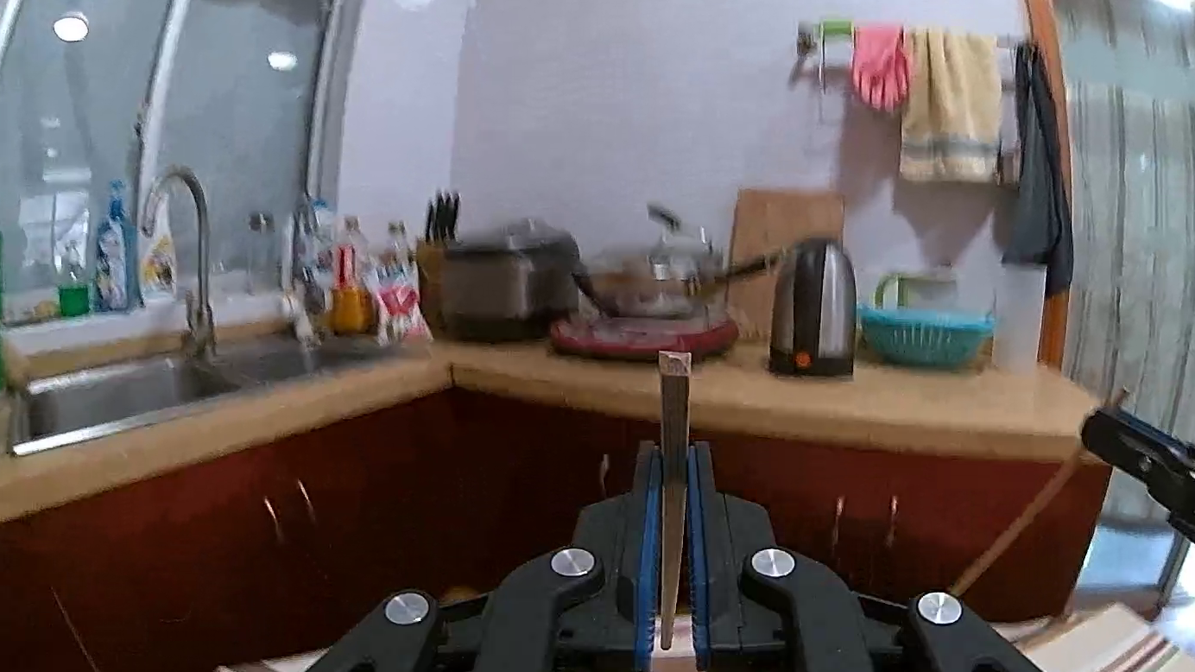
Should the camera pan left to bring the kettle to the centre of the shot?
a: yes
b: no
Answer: b
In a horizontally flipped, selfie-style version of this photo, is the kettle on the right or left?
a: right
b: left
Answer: b
